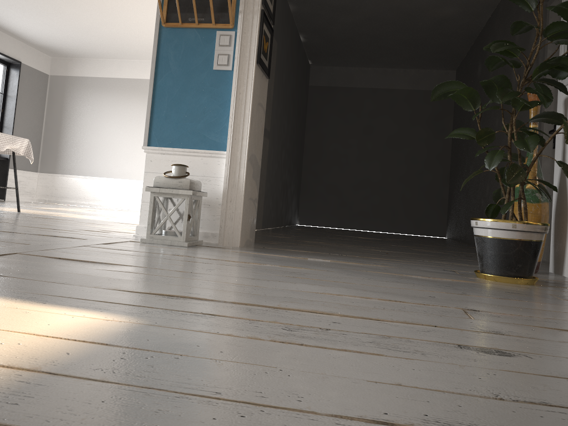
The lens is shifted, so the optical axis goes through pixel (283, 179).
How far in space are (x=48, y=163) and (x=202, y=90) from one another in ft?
26.2

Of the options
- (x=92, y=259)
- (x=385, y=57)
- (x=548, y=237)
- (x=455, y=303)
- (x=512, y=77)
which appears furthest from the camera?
(x=385, y=57)

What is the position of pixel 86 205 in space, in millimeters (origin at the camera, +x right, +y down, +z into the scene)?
(-3919, 518, 9752)

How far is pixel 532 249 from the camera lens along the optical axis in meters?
2.30

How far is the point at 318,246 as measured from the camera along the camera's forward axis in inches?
149

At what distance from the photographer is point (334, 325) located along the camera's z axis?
1132 millimetres

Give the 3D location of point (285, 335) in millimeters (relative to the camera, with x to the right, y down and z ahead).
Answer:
(3, 320, 1007)

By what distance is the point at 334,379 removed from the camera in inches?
30.1

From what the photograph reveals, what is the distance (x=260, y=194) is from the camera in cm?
568

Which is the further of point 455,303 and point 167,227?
point 167,227

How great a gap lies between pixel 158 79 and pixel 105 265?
5.73ft

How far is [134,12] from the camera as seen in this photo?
731cm

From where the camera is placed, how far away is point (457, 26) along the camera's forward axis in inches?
269

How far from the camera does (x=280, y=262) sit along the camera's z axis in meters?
2.37

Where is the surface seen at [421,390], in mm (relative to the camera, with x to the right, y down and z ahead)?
(210, 322, 749)

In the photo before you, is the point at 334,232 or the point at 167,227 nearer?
the point at 167,227

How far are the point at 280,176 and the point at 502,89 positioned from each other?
4.64 meters

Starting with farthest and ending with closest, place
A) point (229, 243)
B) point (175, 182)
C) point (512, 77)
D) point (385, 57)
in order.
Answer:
1. point (385, 57)
2. point (512, 77)
3. point (229, 243)
4. point (175, 182)

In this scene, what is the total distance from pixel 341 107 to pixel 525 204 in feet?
22.5

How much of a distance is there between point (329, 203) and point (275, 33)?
393cm

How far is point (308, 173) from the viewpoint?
29.9 ft

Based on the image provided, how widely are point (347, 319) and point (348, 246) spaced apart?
284 cm
